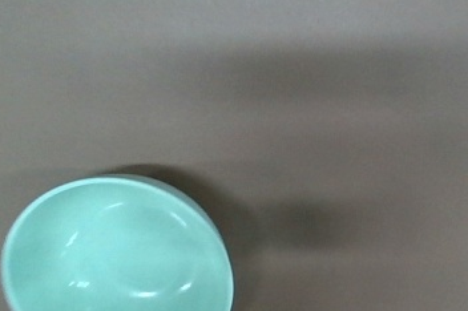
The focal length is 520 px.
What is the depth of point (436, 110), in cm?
32.3
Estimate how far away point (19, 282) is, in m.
0.31
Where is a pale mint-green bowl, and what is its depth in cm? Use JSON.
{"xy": [116, 263], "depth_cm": 35.0}
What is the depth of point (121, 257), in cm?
34.8
